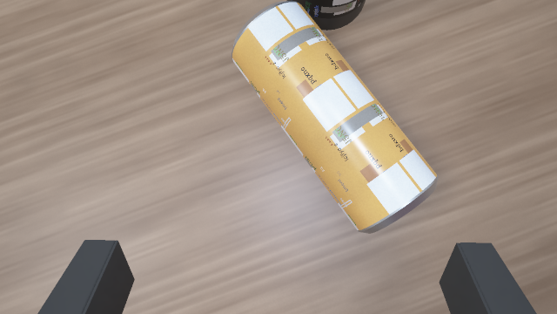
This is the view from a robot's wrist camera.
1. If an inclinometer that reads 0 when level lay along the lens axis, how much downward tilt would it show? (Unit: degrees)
80
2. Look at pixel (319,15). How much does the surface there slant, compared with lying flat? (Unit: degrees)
89
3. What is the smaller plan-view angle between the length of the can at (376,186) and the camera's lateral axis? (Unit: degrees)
55
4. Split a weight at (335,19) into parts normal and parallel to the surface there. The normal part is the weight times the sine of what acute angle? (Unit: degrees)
1
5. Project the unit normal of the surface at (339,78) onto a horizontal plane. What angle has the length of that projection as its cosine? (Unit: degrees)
67
